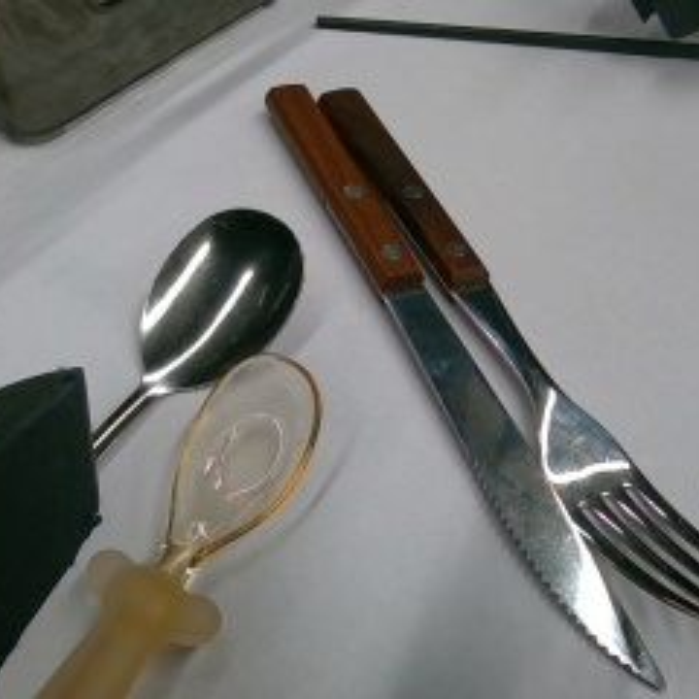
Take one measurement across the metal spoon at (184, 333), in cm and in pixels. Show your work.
Actual size ≈ 2.8 cm
Edge pixels: (146, 302), (228, 368)
Apparent size = √((228 - 146)² + (368 - 302)²) = 105 px
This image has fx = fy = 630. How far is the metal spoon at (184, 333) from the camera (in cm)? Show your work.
Depth = focal length · actual size / apparent size = 630 · 2.8 / 105 = 16.8 cm
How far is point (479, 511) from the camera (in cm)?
14.3
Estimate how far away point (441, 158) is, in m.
0.22
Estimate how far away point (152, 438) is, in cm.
14.6
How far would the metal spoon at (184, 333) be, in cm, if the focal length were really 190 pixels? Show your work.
Depth = focal length · actual size / apparent size = 190 · 2.8 / 105 = 5.1 cm
